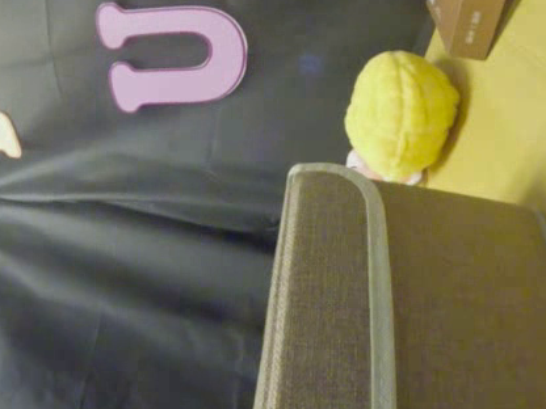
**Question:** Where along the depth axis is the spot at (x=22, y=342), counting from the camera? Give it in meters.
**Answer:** 0.990 meters

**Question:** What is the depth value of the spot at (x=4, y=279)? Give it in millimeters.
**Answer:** 1121 millimeters

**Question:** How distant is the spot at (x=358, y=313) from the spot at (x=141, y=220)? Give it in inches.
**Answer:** 41.9 inches

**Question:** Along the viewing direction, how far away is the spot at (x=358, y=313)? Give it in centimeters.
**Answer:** 16.3 centimeters

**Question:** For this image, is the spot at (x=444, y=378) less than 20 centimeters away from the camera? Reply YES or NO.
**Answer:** YES

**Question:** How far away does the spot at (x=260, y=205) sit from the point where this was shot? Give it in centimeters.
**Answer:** 108.9 centimeters

